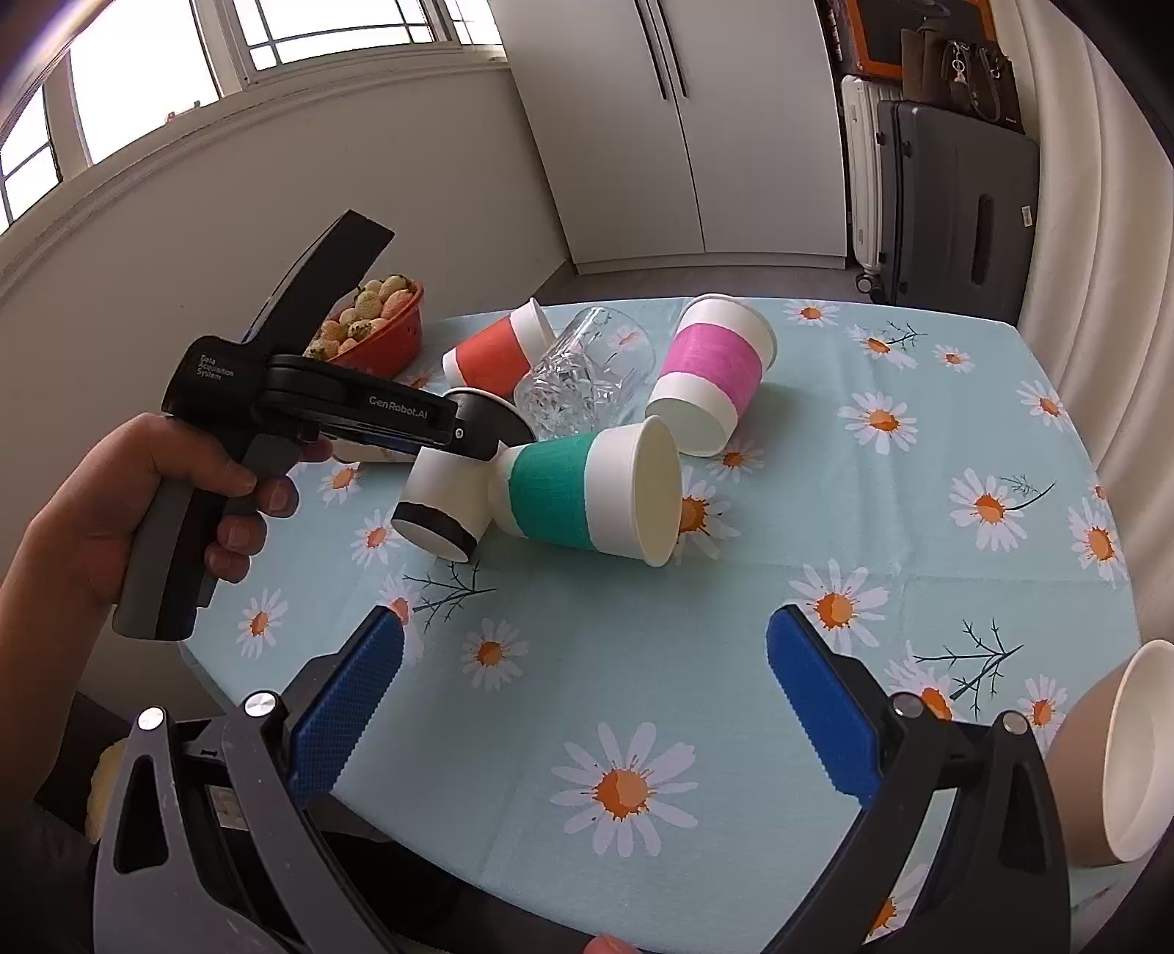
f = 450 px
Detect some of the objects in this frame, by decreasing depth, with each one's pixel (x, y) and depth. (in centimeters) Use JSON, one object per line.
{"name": "orange striped paper cup", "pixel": [493, 360], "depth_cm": 34.6}
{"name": "clear plastic cup", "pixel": [598, 371], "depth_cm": 28.3}
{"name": "pink striped paper cup", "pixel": [721, 348], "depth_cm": 25.6}
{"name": "green striped paper cup", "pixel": [615, 491], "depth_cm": 20.0}

